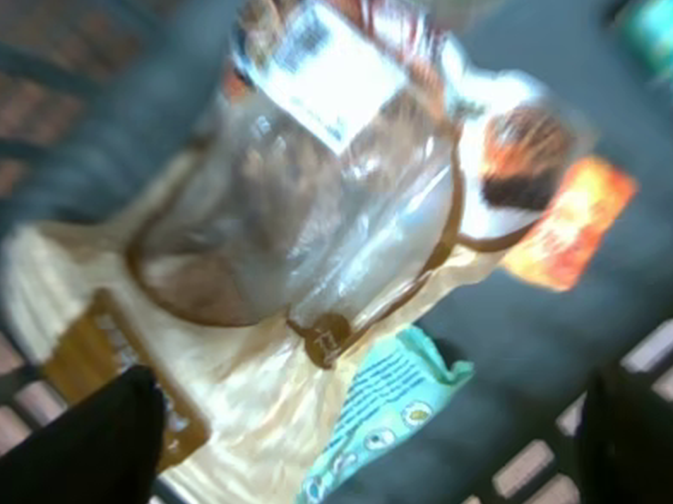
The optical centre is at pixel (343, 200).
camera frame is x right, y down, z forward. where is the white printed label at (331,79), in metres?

-0.005, -0.047, 0.216

